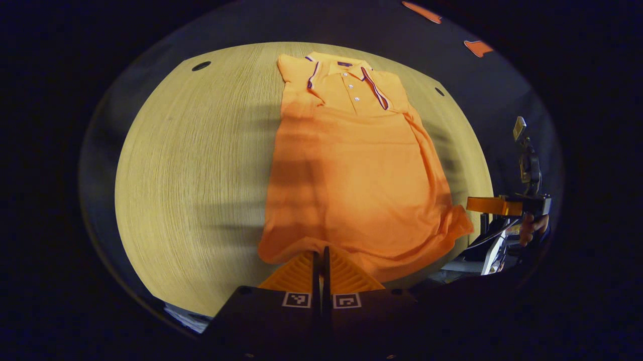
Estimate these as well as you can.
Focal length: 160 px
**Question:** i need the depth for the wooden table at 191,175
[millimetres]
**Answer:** Estimated at 181 mm.

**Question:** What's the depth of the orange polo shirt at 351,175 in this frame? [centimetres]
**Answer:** 22.8 cm.

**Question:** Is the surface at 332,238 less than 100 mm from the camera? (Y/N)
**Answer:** N

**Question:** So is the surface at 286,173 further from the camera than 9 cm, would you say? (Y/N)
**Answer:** Y

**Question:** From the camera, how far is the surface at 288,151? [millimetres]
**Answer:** Looks like 222 mm.

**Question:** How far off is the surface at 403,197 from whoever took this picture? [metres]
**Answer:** Approximately 0.239 m.

